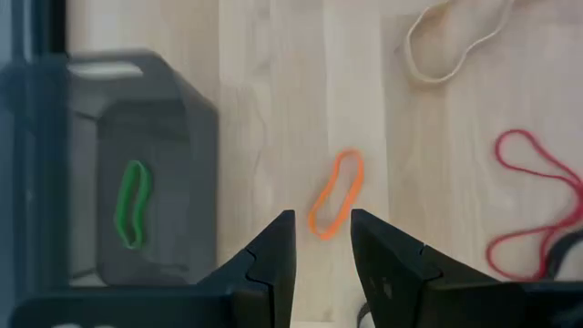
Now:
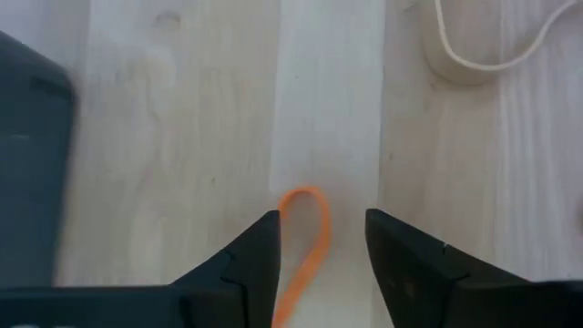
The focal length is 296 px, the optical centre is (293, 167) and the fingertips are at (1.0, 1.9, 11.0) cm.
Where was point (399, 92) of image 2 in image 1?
[392, 97]
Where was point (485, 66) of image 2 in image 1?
[435, 80]
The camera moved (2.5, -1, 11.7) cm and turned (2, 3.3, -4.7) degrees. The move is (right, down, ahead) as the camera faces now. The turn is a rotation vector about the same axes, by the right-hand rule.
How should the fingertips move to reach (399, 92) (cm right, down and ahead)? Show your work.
Match in image 1: (392, 97)
Lens distortion: small
Corrected for the turn = (392, 97) rotated by (-2, -3.3, 4.7) degrees = (378, 116)
Disparity in y = 116 − 92 = 24 px
Pixels from centre = 116 − 167 = -51 px
Depth = (focal length × move down − pixels from centre × move ahead) ÷ disparity = (296 × (-1) − (-51) × 11.7) ÷ 24 = (-296 − (-596.7)) ÷ 24 = 300.7 ÷ 24 = 12.5 cm
Right of the camera = (x − centre x) × depth ÷ focal length = (399 − 293) × 12.5 ÷ 296 = 4.5 cm
Down from the camera = (y − centre y) × depth ÷ focal length = (92 − 167) × 12.5 ÷ 296 = -3.2 cm
From the fingertips = (right, down, depth) − fingertips = (4.5, -3.2, 12.5) − (1.0, 1.9, 11.0) = (3.5, -5.1, 1.5) cm
Between the fingers? no
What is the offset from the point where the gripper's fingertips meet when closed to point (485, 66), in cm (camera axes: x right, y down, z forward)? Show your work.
Match in image 1: (435, 80)
Lens distortion: small
Corrected for the turn = (435, 80) rotated by (-2, -3.3, 4.7) degrees = (419, 104)
Disparity in x = 419 − 485 = -66 px
Pixels from centre = 419 − 293 = 126 px
Depth = (focal length × move right − pixels from centre × move ahead) ÷ disparity = (296 × 2.5 − 126 × 11.7) ÷ (-66) = (740 − 1474.2) ÷ (-66) = -734.2 ÷ (-66) = 11.1 cm
Right of the camera = (x − centre x) × depth ÷ focal length = (485 − 293) × 11.1 ÷ 296 = 7.2 cm
Down from the camera = (y − centre y) × depth ÷ focal length = (66 − 167) × 11.1 ÷ 296 = -3.8 cm
From the fingertips = (right, down, depth) − fingertips = (7.2, -3.8, 11.1) − (1.0, 1.9, 11.0) = (6.2, -5.7, 0.1) cm
Between the fingers? no
